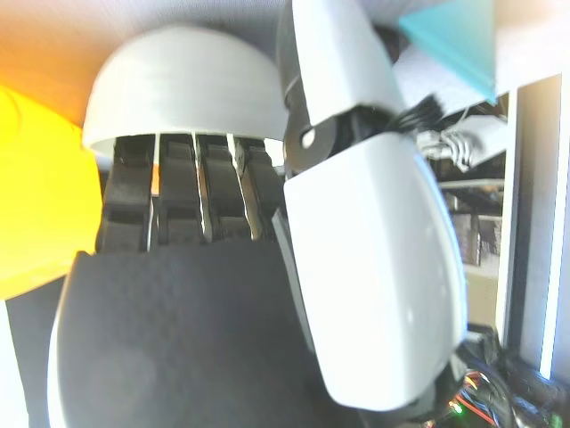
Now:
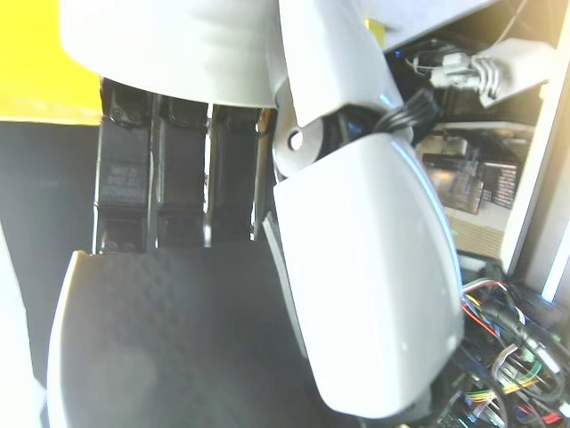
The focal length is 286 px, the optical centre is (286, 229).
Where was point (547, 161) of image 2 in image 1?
[516, 237]
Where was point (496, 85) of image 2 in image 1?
[468, 153]
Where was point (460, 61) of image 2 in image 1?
[430, 137]
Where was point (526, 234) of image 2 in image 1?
[511, 307]
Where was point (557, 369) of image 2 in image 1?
out of view
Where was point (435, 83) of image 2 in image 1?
hidden
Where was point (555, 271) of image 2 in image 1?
[545, 344]
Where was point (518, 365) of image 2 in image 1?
out of view
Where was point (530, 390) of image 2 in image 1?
out of view
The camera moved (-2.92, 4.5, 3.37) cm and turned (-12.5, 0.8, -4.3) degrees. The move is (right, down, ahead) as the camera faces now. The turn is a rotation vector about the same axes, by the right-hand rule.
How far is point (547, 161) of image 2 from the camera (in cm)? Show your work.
In image 1: (516, 237)
Lens distortion: too large to triangulate
Depth ≈ 40.0 cm
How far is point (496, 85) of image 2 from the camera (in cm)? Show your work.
In image 1: (468, 153)
Lens distortion: too large to triangulate
Depth ≈ 91.5 cm
